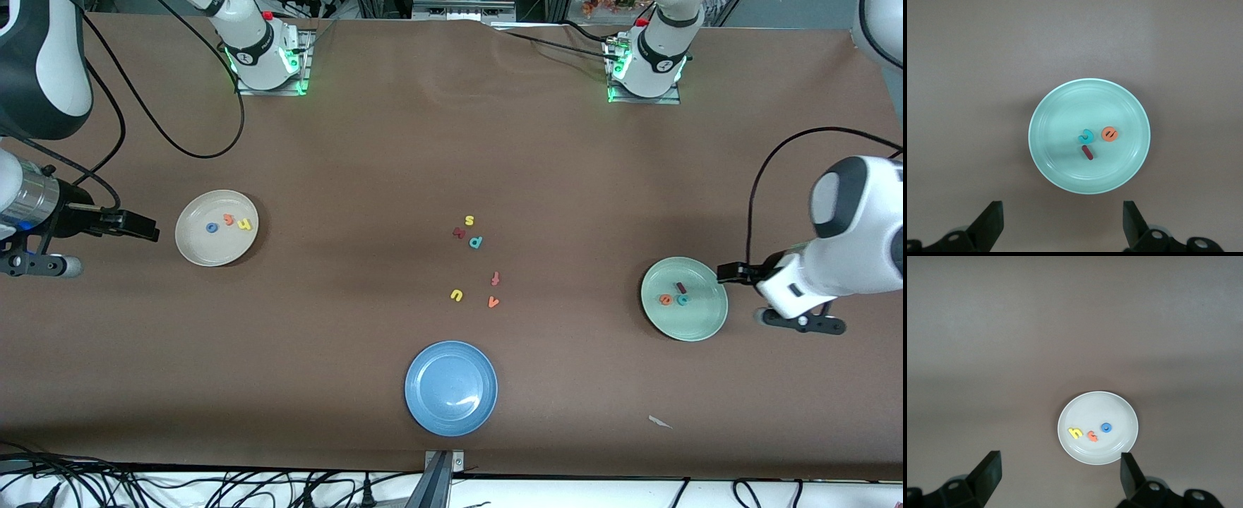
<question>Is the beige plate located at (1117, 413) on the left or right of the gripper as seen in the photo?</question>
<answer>right</answer>
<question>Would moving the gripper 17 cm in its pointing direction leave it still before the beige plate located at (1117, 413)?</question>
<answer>yes</answer>
